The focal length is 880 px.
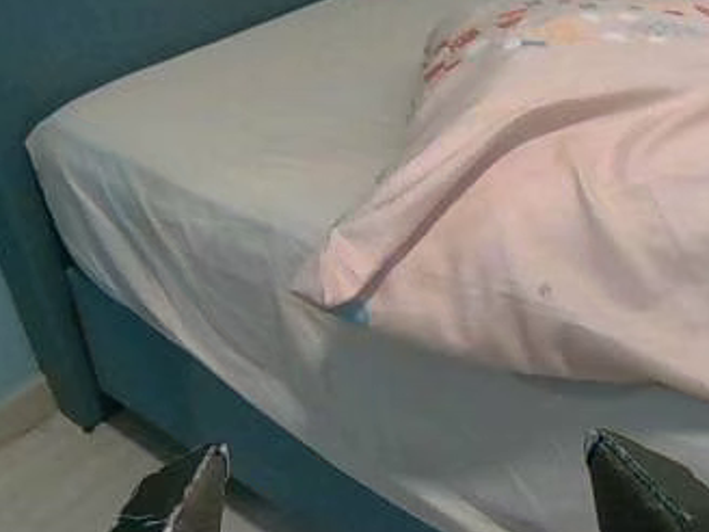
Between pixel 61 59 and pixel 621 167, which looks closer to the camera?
pixel 621 167

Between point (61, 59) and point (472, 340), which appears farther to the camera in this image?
point (61, 59)

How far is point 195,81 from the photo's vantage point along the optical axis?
1004mm

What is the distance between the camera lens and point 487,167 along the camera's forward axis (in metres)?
0.570

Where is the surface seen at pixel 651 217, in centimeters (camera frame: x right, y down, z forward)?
(17.7, -2.8, 53.2)

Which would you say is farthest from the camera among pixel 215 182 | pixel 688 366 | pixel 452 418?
pixel 215 182

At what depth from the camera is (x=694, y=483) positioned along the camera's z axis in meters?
0.097

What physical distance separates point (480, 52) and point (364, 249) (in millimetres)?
259

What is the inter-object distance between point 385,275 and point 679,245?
0.578 ft

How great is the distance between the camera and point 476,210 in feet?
1.834

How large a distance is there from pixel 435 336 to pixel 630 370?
119 mm

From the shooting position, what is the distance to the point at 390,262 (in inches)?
21.62

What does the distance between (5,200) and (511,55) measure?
600mm

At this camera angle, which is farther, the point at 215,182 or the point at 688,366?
the point at 215,182

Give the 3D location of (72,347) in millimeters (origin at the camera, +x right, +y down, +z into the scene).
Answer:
(-350, 101, 1093)

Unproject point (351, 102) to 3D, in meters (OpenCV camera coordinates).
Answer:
(-0.003, -0.168, 0.931)

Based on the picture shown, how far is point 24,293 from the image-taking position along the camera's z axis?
42.53 inches

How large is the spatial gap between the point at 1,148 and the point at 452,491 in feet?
2.010

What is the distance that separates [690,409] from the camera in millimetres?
536

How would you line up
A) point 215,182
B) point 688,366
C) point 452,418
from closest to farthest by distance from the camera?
point 688,366
point 452,418
point 215,182

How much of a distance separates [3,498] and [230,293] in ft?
1.666

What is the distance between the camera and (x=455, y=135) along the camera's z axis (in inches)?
22.77

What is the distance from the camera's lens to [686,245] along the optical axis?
52.6 cm
